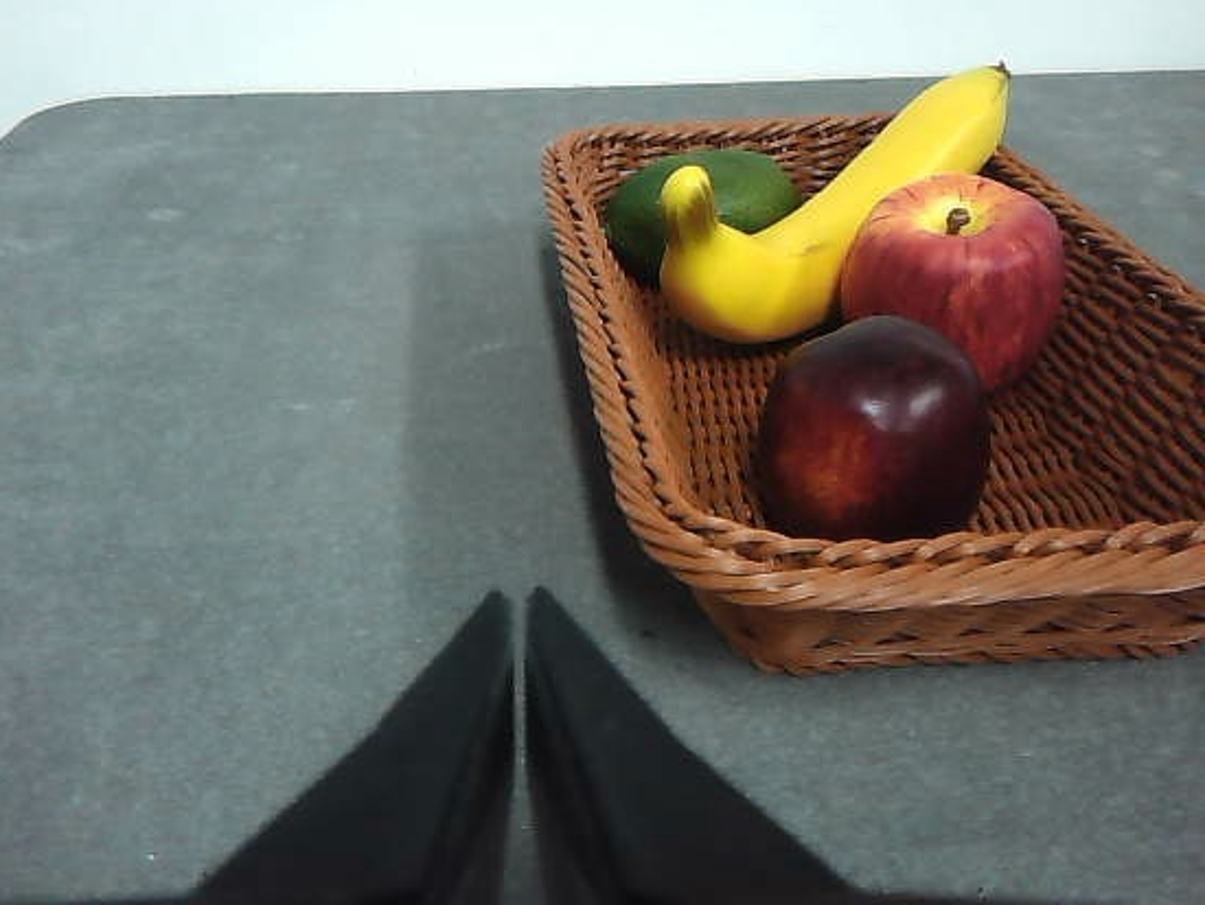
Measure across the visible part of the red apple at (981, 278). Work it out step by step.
Physical span ≈ 6.7 cm
Edge pixels: (866, 221), (1058, 317)
Apparent span = √((1058 - 866)² + (317 - 221)²) = 215 px
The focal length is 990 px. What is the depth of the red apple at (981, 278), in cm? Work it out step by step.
Distance = focal length × physical span / apparent span = 990 × 6.7 / 215 = 30.9 cm
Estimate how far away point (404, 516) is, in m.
0.317
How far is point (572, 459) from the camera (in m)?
0.342
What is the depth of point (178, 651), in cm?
27.0
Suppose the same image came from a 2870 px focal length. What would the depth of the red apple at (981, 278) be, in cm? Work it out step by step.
Distance = focal length × physical span / apparent span = 2870 × 6.7 / 215 = 89.4 cm
